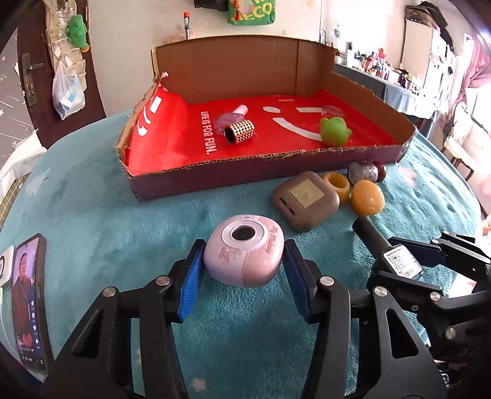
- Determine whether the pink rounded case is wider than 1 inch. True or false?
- True.
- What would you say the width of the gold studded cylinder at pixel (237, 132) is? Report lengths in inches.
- About 1 inch.
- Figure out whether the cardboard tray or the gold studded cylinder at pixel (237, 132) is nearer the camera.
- The gold studded cylinder.
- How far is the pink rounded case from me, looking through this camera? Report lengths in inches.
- About 4 inches.
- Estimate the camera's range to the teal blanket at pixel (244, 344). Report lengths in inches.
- About 4 inches.
